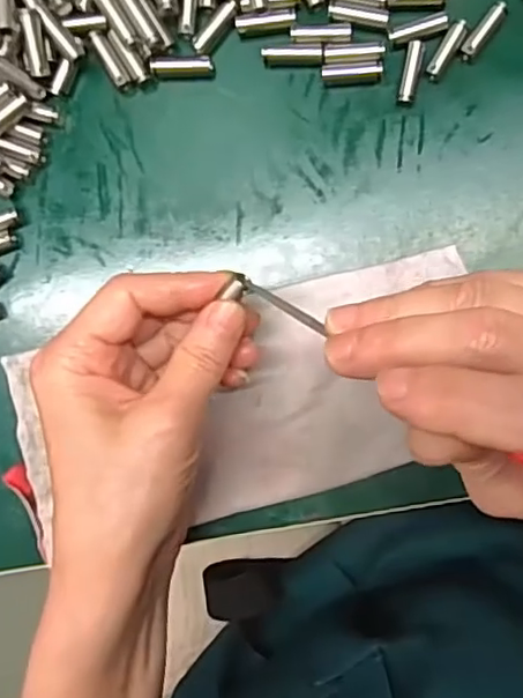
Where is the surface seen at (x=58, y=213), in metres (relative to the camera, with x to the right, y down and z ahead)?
(-0.085, -0.057, 0.297)

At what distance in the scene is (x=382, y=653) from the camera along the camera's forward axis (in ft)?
0.73

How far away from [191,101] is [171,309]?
98 mm

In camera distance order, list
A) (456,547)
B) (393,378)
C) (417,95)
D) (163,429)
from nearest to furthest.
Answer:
(393,378)
(163,429)
(417,95)
(456,547)

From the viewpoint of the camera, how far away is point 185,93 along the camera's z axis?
0.946 ft

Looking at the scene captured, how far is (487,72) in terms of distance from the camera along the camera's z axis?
273 millimetres

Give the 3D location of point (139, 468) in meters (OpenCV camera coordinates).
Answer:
(-0.039, 0.039, 0.229)

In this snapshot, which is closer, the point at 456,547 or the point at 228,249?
the point at 228,249

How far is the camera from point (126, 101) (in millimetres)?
291

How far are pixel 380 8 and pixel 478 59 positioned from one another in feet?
0.15

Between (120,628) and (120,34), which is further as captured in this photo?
(120,34)

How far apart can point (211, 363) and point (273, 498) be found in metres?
0.07

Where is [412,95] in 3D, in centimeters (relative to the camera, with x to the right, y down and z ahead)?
(6.2, -10.4, 27.5)

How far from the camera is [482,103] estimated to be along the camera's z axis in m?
0.28

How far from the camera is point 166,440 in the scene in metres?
0.23

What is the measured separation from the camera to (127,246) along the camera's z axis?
29.4 cm

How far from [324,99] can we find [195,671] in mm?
333

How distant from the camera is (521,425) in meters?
0.14

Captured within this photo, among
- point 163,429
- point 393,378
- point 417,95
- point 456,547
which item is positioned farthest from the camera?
point 456,547

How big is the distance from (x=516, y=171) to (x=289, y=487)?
0.16 meters

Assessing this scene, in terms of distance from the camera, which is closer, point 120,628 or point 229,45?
point 120,628

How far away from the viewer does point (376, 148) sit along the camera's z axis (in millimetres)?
279

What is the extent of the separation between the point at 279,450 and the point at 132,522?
7.5 centimetres
